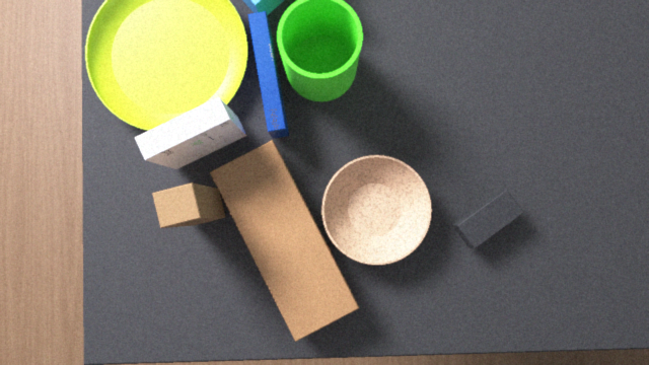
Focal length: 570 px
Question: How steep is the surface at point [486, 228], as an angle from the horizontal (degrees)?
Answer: 0°

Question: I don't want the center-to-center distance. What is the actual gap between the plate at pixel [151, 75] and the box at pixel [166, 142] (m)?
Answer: 0.006 meters

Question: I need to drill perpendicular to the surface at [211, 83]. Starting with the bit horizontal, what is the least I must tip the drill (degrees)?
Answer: 90°

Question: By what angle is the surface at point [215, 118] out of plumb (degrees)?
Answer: 89°

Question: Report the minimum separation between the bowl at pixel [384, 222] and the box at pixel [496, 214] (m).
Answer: 0.029 meters

